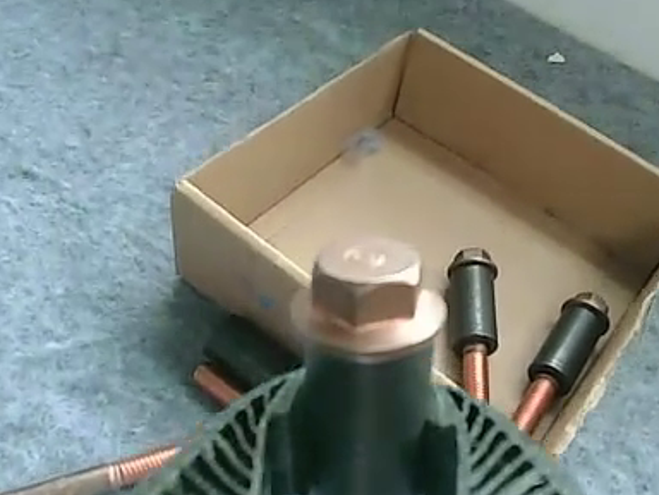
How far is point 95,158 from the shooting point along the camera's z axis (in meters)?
0.35

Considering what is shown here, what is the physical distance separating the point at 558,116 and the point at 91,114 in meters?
0.21

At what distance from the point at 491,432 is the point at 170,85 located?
0.32m

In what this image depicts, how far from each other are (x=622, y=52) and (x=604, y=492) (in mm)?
285

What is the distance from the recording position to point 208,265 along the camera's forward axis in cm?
28.7

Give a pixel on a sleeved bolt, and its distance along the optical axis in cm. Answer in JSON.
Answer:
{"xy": [362, 476], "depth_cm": 10.6}

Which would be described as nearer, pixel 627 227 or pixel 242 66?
pixel 627 227

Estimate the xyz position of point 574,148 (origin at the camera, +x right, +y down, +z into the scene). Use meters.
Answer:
(0.107, -0.043, 0.331)

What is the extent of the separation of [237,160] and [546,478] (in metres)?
0.22

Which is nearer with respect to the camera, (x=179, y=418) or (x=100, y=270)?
(x=179, y=418)

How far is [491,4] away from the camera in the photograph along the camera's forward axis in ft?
1.57

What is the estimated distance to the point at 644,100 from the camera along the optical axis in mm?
433

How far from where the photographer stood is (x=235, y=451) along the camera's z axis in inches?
4.03

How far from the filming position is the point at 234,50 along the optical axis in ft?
1.36

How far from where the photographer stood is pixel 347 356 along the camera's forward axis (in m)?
0.10

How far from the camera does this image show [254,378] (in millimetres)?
274

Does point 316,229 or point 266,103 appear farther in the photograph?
point 266,103

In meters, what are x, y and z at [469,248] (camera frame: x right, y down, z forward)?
(0.057, 0.000, 0.315)
